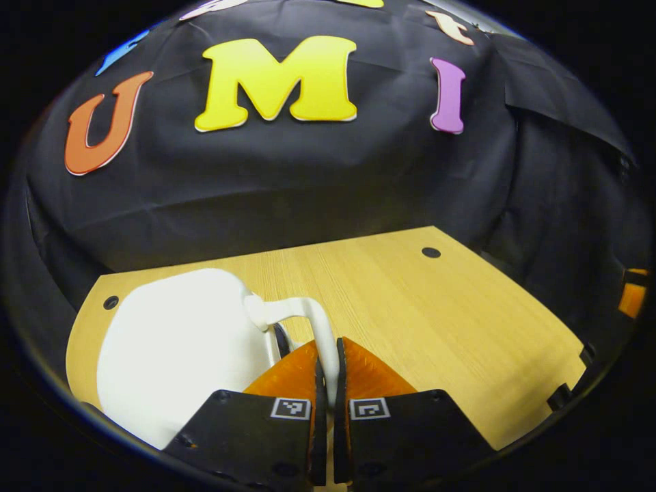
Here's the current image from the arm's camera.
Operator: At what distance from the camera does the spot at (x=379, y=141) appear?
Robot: 432 mm.
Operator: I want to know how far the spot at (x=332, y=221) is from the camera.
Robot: 517 mm.
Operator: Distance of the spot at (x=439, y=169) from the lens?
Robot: 524 mm.
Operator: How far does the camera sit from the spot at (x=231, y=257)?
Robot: 484 mm.
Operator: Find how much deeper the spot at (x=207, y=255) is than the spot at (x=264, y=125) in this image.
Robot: 108 mm.
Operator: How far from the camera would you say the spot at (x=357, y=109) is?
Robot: 380 mm.
